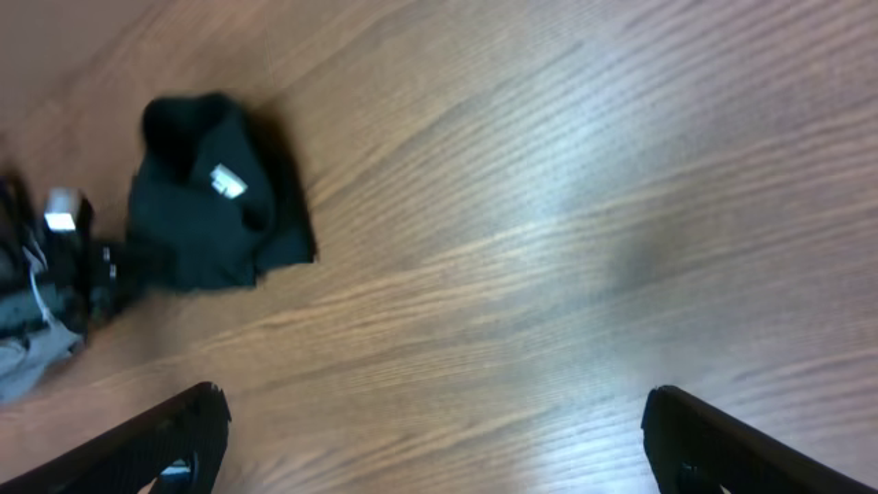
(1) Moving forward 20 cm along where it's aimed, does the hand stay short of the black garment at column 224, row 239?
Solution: yes
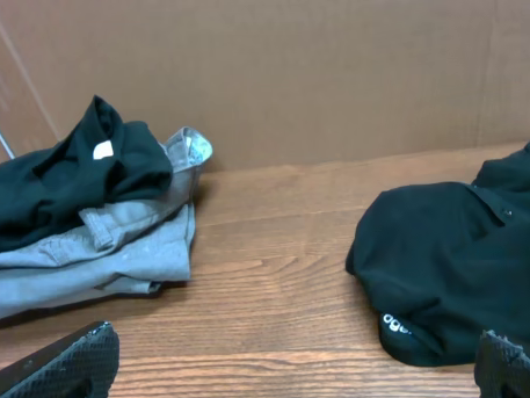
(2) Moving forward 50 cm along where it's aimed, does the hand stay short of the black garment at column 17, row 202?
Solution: no
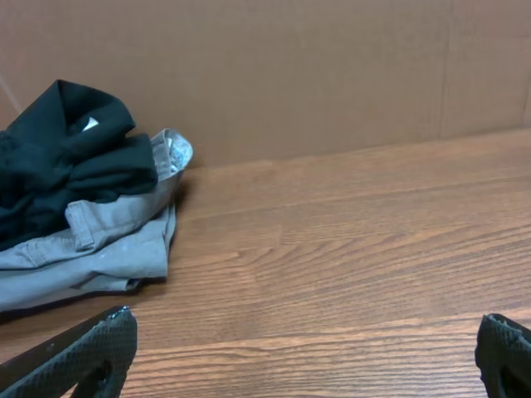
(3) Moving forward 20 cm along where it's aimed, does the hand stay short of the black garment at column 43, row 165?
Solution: yes
